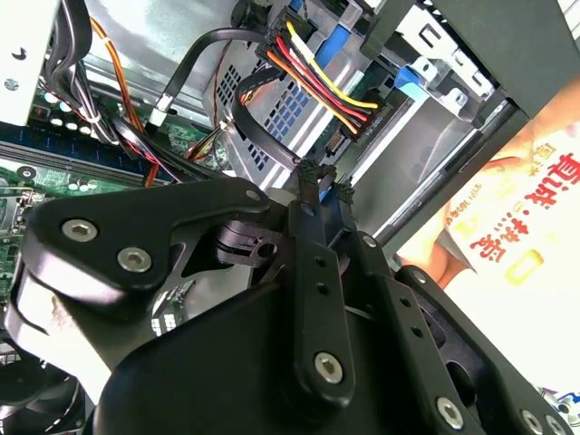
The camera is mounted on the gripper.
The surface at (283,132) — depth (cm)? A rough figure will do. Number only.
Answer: 20
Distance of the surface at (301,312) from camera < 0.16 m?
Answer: Yes
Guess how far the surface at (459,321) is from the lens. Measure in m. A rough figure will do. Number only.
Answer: 0.10
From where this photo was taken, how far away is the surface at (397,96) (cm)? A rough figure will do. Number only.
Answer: 18
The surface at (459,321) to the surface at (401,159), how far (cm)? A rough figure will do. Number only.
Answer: 17
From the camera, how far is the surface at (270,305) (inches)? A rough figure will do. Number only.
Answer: 3
